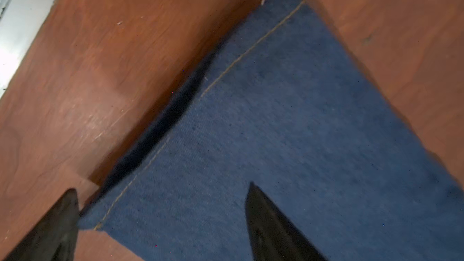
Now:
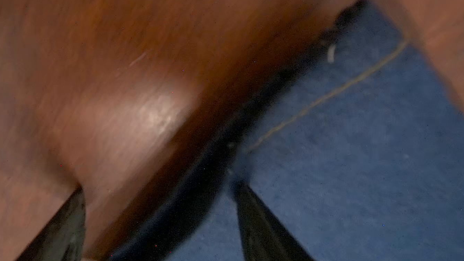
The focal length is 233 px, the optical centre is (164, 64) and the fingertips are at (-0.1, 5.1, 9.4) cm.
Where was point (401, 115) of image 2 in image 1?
[318, 64]
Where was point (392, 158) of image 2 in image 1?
[322, 107]
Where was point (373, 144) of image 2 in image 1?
[304, 87]
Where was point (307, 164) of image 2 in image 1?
[261, 100]
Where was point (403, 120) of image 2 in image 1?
[322, 70]
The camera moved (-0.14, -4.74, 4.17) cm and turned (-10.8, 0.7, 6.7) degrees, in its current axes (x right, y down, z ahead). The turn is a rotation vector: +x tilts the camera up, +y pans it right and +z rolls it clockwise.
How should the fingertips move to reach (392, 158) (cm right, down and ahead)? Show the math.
Match in image 1: (322, 107)
Lens distortion: small
Corrected for the turn = (322, 107) rotated by (10.8, -0.7, -6.7) degrees = (318, 44)
Shift in y = 44 - 158 = -114 px
Pixels from centre = 44 - 64 = -20 px
Depth = (focal length · move down - pixels from centre · move ahead) / shift = (233 · (-4.74) - (-20) · 4.17) / (-114) = (-1104.42 - (-83.4)) / (-114) = -1021.02 / (-114) = 9.0 cm
Right of the camera ≈ 8.8 cm
Down from the camera ≈ 3.4 cm
Offset = (right, down, depth) - fingertips = (8.8, 3.4, 9.0) - (-0.1, 5.1, 9.4) = (8.9, -1.7, -0.4) cm
Between the fingers? no
